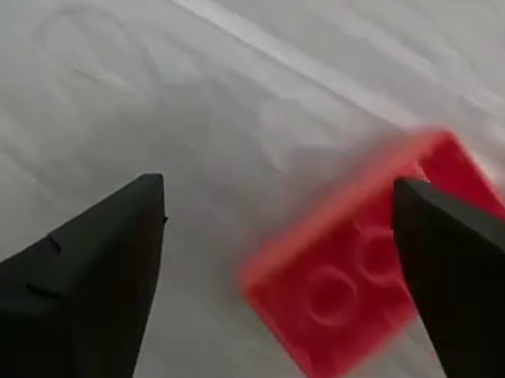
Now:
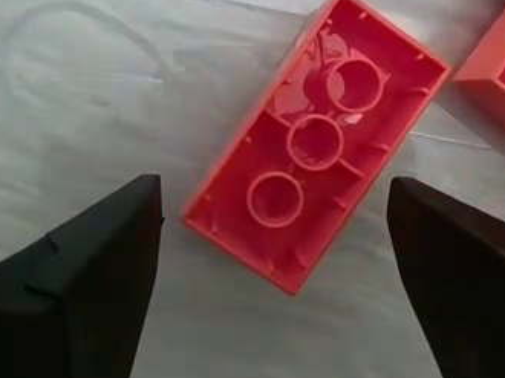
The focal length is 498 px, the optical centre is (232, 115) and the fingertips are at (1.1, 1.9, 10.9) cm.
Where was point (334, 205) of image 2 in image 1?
[382, 321]
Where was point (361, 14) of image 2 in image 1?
[458, 157]
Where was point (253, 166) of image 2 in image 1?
[318, 260]
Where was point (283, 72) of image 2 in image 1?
[370, 183]
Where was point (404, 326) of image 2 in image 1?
out of view
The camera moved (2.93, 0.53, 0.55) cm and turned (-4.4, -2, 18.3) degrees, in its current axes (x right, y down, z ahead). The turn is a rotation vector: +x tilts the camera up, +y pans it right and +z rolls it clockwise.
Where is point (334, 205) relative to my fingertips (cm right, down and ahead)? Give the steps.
In image 1: (382, 321)
Lens distortion: small
With the camera's turn undone = (382, 321) rotated by (4.4, 2, -18.3) degrees = (448, 222)
Shift in x = 448 - 334 = 114 px
Pixels from centre = 448 - 232 = 216 px
Depth = (focal length · move right - pixels from centre · move ahead) / shift = (498 · 2.93 - 216 · 0.55) / 114 = (1459.14 - 118.8) / 114 = 1340.34 / 114 = 11.8 cm
Right of the camera = (x - centre x) · depth / focal length = (334 - 232) · 11.8 / 498 = 2.4 cm
Down from the camera = (y - centre y) · depth / focal length = (205 - 115) · 11.8 / 498 = 2.1 cm
From the fingertips = (right, down, depth) - fingertips = (2.4, 2.1, 11.8) - (1.1, 1.9, 10.9) = (1.3, 0.2, 0.9) cm
Between the fingers? maybe
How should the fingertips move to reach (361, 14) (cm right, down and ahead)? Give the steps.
In image 1: (458, 157)
Lens distortion: small
With the camera's turn undone = (458, 157) rotated by (4.4, 2, -18.3) degrees = (475, 43)
Shift in x = 475 - 361 = 114 px
Pixels from centre = 475 - 232 = 243 px
Depth = (focal length · move right - pixels from centre · move ahead) / shift = (498 · 2.93 - 243 · 0.55) / 114 = (1459.14 - 133.65) / 114 = 1325.49 / 114 = 11.6 cm
Right of the camera = (x - centre x) · depth / focal length = (361 - 232) · 11.6 / 498 = 3.0 cm
Down from the camera = (y - centre y) · depth / focal length = (14 - 115) · 11.6 / 498 = -2.4 cm
From the fingertips = (right, down, depth) - fingertips = (3.0, -2.4, 11.6) - (1.1, 1.9, 10.9) = (1.9, -4.3, 0.7) cm
Between the fingers? no
